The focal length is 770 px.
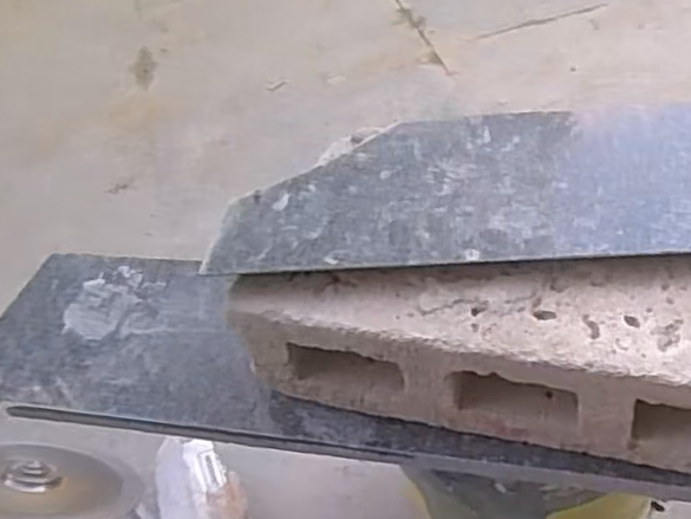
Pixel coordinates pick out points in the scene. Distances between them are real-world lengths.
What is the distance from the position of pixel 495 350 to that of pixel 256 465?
531 millimetres

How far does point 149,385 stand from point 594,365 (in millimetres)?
355

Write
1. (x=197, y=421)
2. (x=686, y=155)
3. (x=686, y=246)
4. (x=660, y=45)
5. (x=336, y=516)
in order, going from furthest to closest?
(x=660, y=45) > (x=336, y=516) > (x=197, y=421) > (x=686, y=155) > (x=686, y=246)

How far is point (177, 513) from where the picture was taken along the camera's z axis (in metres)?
0.93

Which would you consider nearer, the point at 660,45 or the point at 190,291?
the point at 190,291

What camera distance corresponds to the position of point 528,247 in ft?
1.59

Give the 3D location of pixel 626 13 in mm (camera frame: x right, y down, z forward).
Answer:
(605, -531, 1557)

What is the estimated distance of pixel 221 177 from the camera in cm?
142.5

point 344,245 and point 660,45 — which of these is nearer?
point 344,245

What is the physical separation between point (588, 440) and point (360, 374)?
163 mm

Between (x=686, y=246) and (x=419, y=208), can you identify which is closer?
(x=686, y=246)

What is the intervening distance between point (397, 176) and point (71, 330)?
12.26 inches

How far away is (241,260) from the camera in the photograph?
52.7 cm

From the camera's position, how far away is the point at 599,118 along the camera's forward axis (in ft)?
1.89

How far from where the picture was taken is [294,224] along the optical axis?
21.68 inches

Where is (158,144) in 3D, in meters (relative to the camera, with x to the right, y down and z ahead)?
(-0.350, -0.222, 1.519)

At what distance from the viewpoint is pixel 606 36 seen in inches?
59.38

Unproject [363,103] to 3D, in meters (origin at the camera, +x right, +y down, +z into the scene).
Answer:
(0.036, -0.309, 1.507)

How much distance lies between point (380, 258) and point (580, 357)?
0.469 feet

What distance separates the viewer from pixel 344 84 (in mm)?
1571

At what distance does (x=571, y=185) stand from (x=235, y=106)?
45.22 inches

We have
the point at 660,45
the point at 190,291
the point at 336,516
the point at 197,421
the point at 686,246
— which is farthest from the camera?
the point at 660,45

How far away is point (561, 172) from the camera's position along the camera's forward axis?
0.54 meters
